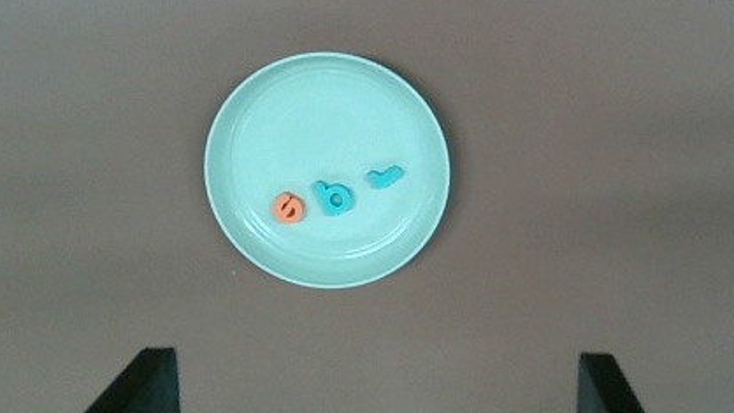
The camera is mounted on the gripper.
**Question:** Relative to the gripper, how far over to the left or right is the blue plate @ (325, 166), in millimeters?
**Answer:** 72 mm to the left to line up with the blue plate @ (325, 166).

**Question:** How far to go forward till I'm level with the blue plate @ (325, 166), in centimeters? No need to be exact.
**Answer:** 41 cm along the approach axis.

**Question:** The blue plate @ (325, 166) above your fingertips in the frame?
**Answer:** Yes.

